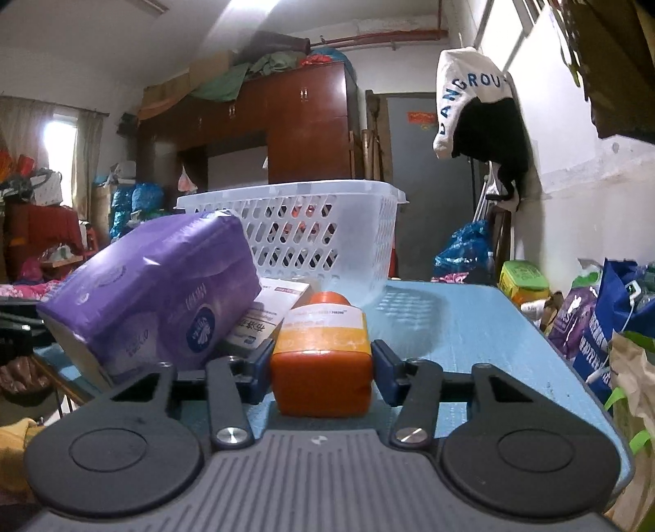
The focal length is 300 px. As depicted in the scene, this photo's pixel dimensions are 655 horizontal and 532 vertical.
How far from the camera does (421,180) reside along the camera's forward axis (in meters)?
2.641

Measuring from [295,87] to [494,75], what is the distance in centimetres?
191.0

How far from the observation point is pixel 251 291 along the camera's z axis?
0.193m

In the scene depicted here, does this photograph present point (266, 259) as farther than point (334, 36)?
No

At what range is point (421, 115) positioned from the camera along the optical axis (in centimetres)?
252.5

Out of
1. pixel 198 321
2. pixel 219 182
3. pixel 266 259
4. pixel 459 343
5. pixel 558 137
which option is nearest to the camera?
pixel 198 321

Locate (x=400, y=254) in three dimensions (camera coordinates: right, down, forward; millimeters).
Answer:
(710, -174, 2784)

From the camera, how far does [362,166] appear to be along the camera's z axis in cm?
276.5

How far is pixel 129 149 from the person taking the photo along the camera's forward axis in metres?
3.239

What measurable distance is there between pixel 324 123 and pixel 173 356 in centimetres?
271.8

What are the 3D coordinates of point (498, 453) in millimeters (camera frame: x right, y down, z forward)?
(36, 37, 47)

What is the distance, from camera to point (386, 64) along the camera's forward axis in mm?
2729

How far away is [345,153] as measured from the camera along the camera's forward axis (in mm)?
2481

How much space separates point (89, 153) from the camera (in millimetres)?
2765

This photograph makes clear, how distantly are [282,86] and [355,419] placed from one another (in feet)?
10.023

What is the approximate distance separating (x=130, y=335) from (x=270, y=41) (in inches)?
139.33

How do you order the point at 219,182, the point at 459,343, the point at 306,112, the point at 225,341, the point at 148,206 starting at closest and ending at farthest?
1. the point at 225,341
2. the point at 459,343
3. the point at 306,112
4. the point at 148,206
5. the point at 219,182

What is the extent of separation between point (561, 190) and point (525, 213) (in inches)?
16.75

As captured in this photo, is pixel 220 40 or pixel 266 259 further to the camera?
pixel 220 40

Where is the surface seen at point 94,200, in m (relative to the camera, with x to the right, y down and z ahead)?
(-2.829, -0.890, 2.899)

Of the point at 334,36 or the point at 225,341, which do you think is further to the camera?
the point at 334,36

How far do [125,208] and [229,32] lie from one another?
238.8 centimetres

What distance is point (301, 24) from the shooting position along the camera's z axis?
8.643 feet
